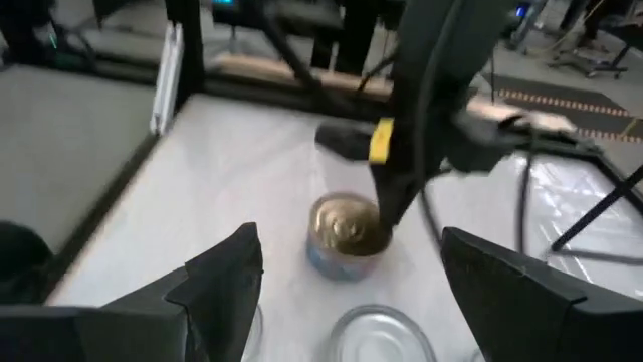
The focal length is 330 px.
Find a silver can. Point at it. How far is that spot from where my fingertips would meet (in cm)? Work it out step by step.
Where the fingertips would meet: at (358, 238), depth ~ 10.9 cm
Silver can: at (349, 240), depth ~ 32.2 cm
Ahead = object depth - fingertip depth = 32.2 - 10.9 = 21.3 cm
Right of the fingertips ~ 1.2 cm
Down from the fingertips ~ 3.8 cm
Total distance = sqrt(ahead**2 + right**2 + down**2) = sqrt(21.3**2 + 1.2**2 + 3.8**2) = 21.7 cm
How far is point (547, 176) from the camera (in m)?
0.547
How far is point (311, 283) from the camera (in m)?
0.327
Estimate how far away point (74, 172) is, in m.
0.390
